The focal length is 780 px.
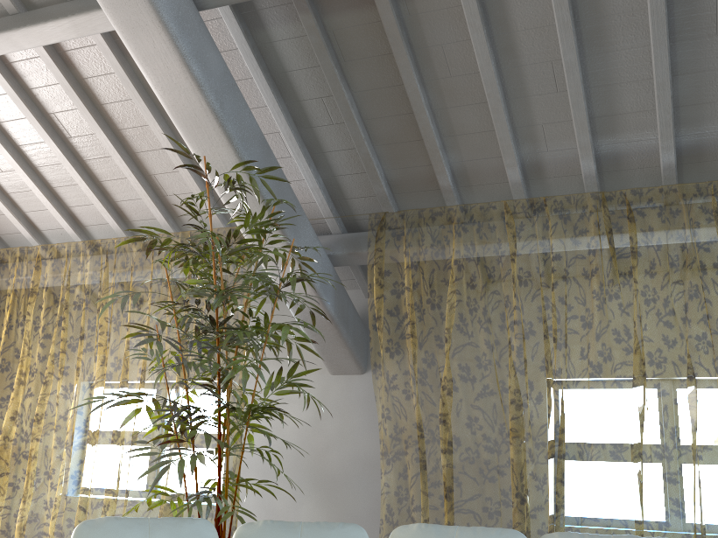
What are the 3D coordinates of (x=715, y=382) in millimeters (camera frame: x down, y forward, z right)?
(1372, 9383, 4304)

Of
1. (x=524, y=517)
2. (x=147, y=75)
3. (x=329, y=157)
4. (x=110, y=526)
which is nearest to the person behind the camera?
(x=110, y=526)

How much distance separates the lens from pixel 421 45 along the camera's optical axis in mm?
4130

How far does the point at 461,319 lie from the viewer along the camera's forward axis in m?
11.2

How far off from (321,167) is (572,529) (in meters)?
6.72

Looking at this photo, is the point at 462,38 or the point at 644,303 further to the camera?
the point at 644,303

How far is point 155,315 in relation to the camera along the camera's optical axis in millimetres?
13944

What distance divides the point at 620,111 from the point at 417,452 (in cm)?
757

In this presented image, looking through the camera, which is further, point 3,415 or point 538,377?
point 3,415

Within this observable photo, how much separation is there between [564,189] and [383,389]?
5.79 meters

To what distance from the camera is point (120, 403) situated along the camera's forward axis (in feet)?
11.8

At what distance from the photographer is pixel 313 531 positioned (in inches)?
105

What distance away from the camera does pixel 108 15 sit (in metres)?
3.69

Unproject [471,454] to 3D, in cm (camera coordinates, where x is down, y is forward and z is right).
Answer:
(249, 1047, 151)

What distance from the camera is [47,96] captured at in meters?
4.99

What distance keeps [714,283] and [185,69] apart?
799cm

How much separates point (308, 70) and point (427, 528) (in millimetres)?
2757

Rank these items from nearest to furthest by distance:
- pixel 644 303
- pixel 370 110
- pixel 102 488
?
pixel 370 110 < pixel 644 303 < pixel 102 488

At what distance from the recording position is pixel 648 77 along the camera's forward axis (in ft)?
13.1

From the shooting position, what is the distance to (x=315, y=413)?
18.9ft

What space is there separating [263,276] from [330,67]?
4.05ft

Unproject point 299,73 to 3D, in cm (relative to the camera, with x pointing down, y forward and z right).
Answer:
(-112, 444, -34)

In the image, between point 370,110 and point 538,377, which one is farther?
point 538,377
